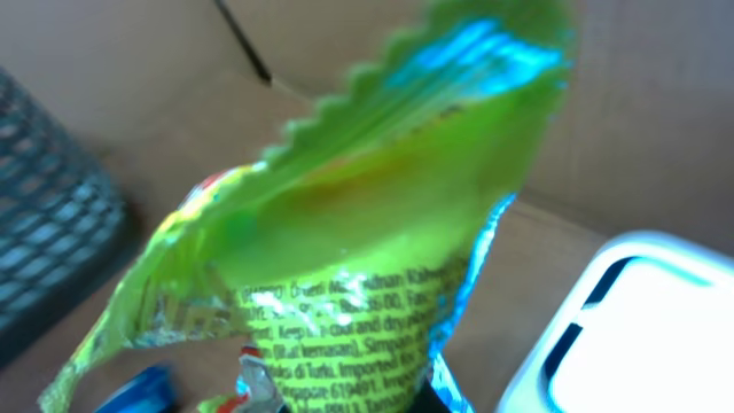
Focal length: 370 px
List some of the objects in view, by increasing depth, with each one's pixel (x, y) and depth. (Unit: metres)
white plastic container: [648, 325]; 0.163 m
gray plastic basket: [62, 216]; 0.391 m

